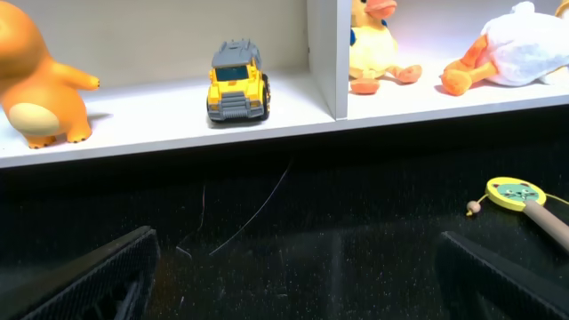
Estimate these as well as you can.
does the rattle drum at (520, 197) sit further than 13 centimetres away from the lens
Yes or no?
Yes
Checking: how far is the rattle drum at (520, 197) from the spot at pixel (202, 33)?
Roughly 46.4 centimetres in a straight line.
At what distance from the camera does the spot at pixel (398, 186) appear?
Depth: 35.5 centimetres.
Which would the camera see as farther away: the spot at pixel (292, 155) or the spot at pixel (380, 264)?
The spot at pixel (292, 155), it's more distant.
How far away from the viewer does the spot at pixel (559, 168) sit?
The camera is 36.2 centimetres from the spot at pixel (559, 168).
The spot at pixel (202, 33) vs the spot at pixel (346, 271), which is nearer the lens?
The spot at pixel (346, 271).
